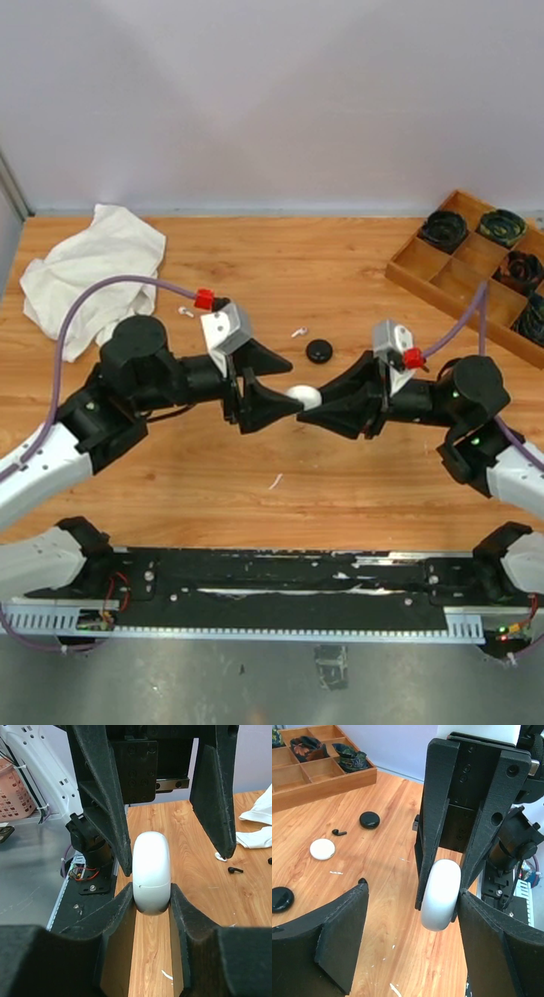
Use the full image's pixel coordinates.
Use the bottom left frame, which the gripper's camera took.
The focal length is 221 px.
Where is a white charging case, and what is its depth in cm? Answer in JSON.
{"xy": [151, 867], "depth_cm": 11.1}
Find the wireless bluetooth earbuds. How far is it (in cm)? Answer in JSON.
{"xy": [235, 870], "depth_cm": 47.8}
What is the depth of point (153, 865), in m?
0.11
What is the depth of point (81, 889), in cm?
49.1
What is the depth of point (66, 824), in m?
0.44
